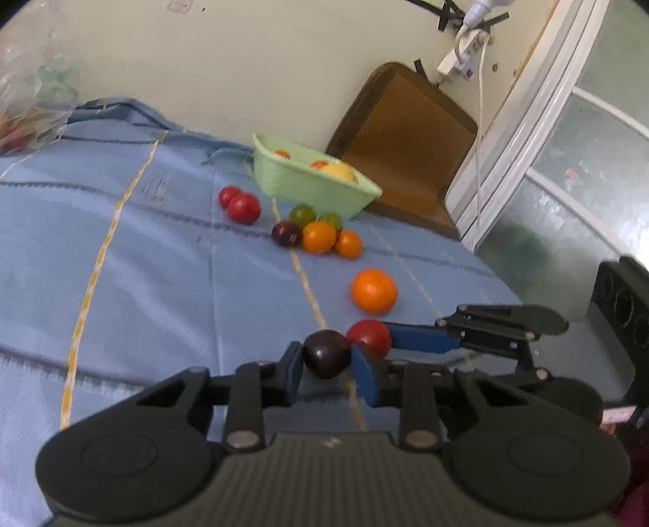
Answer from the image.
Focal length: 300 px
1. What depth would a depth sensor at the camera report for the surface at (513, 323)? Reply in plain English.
Depth: 181 millimeters.
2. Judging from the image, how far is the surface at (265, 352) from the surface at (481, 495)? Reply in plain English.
Straight line: 142 millimeters.
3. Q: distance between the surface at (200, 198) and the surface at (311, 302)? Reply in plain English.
Somewhere around 154 millimeters.
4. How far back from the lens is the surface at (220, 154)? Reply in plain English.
Looks like 401 millimeters.
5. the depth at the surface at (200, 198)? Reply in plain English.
Depth: 267 millimeters.
